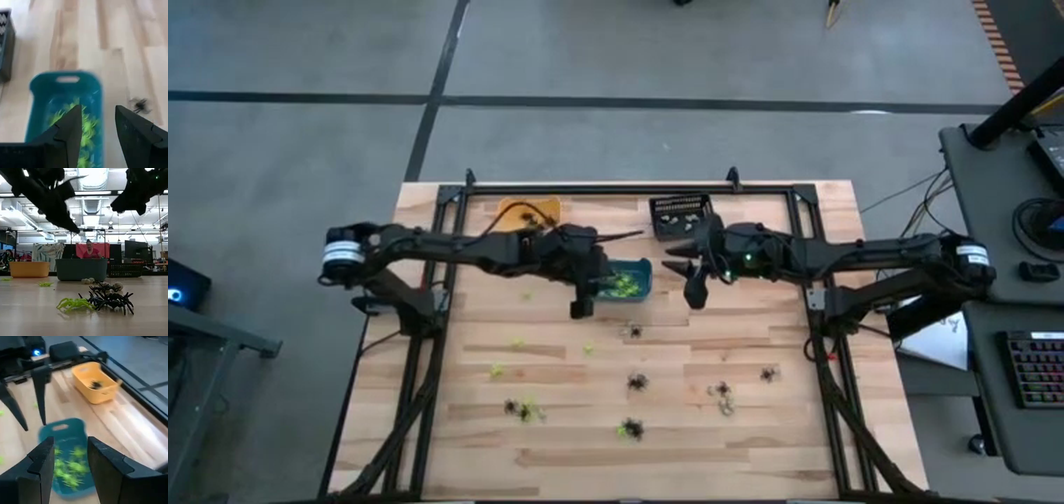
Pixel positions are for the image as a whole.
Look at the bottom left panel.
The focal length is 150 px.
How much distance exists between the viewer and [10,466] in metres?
0.31

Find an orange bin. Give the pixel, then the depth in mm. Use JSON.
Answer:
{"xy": [108, 391], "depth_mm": 440}

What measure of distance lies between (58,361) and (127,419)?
274mm

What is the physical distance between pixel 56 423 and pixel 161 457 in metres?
0.23

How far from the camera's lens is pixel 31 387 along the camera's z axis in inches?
20.60

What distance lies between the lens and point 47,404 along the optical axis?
45.9 cm

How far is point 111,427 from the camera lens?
0.40 m

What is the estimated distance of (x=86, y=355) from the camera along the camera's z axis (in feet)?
2.13

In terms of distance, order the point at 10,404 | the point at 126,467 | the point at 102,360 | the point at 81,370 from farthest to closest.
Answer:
the point at 102,360 → the point at 81,370 → the point at 10,404 → the point at 126,467

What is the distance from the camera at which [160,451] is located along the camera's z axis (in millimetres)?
360

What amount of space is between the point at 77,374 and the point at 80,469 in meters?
0.33

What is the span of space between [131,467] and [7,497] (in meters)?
0.05

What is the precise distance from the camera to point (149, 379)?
2157 millimetres

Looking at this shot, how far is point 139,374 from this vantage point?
224.2 centimetres

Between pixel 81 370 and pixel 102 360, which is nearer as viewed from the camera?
pixel 81 370

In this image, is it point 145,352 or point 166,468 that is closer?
point 166,468

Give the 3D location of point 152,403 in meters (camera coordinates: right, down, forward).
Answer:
(0.184, -0.044, 0.449)

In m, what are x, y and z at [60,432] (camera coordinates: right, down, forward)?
(-0.055, 0.030, 0.349)
